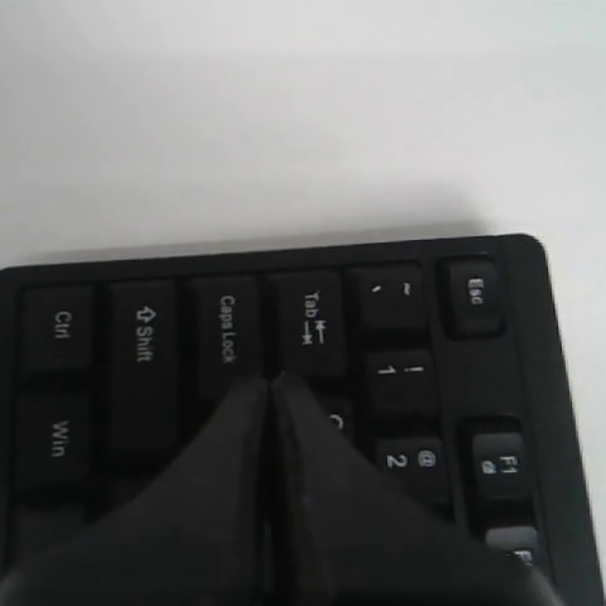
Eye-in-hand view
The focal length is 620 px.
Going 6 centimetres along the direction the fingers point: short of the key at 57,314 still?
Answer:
Nope.
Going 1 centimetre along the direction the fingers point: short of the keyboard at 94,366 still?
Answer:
Yep.
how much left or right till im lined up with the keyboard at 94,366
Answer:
0.038 metres left.
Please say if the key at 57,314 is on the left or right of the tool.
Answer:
Left.
